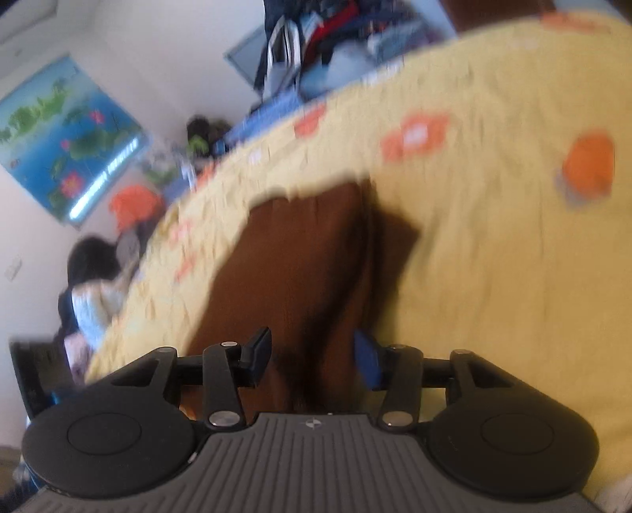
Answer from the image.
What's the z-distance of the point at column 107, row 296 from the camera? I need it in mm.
Approximately 729 millimetres

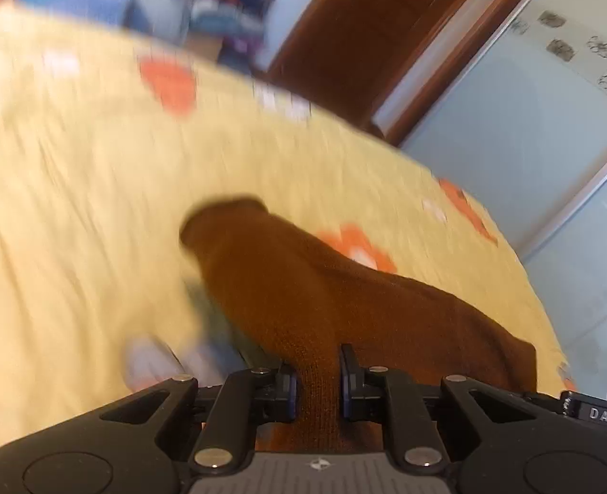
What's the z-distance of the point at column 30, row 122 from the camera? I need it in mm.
Approximately 233 millimetres

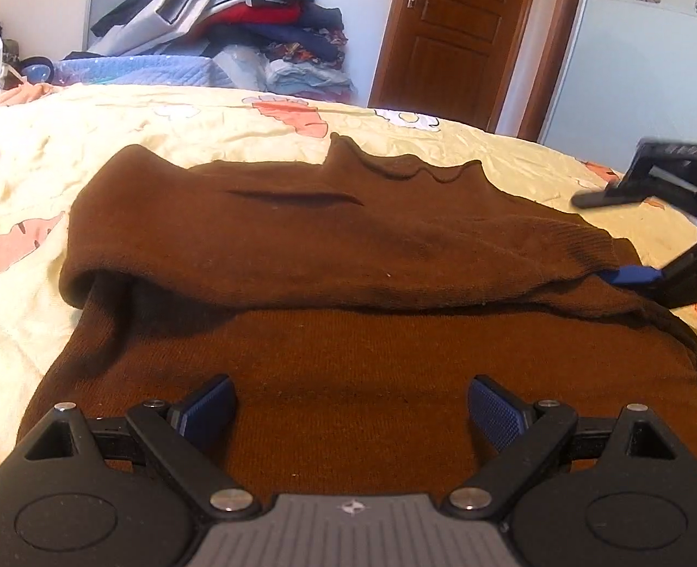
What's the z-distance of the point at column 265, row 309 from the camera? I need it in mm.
Approximately 181 millimetres

